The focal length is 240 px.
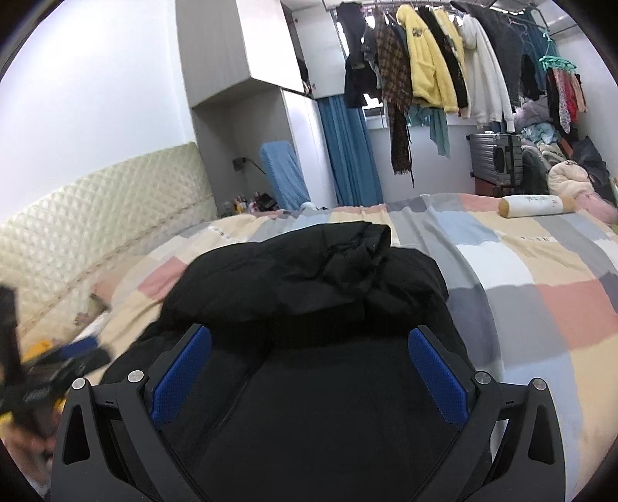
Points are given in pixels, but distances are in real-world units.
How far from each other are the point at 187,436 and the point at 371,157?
86.39 inches

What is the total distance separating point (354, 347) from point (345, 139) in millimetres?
2013

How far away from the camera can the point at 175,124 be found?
1096 millimetres

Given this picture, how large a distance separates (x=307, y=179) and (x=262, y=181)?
30.8 centimetres

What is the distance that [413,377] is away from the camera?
0.742 ft

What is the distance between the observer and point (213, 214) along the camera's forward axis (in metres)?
1.27

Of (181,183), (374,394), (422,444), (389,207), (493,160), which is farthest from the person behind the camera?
(493,160)

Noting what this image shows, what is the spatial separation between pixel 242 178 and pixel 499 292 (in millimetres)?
1605

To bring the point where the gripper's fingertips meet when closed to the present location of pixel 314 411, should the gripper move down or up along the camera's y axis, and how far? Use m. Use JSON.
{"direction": "down", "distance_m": 0.125}

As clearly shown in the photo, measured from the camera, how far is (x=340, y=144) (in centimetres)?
193.5

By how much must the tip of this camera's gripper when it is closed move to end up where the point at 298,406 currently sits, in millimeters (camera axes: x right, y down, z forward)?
(-10, 124, 91)

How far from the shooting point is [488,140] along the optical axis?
4.065ft

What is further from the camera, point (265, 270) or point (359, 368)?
point (265, 270)

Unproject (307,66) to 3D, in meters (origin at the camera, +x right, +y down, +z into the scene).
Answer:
(0.006, -1.684, 1.605)

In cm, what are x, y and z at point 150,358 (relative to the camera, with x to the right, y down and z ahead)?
(-27.5, 17.9, 32.6)

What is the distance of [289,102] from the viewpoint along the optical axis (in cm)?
130.7

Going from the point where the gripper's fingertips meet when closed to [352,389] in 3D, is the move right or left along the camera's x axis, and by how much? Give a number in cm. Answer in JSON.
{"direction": "right", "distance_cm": 4.9}

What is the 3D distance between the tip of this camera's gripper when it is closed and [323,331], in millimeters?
165

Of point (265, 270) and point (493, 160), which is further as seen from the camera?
point (493, 160)

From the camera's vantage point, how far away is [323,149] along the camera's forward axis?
188.1 centimetres

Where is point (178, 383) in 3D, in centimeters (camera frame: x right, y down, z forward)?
(-5.0, 4.9, 7.4)

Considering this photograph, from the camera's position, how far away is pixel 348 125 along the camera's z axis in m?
1.85

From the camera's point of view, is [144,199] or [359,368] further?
[144,199]

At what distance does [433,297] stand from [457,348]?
6.9 cm

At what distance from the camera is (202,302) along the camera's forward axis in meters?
0.31

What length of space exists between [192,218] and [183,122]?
0.63 m

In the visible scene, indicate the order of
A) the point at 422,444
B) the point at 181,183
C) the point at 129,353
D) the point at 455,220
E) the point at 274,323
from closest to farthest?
the point at 422,444 → the point at 274,323 → the point at 129,353 → the point at 455,220 → the point at 181,183
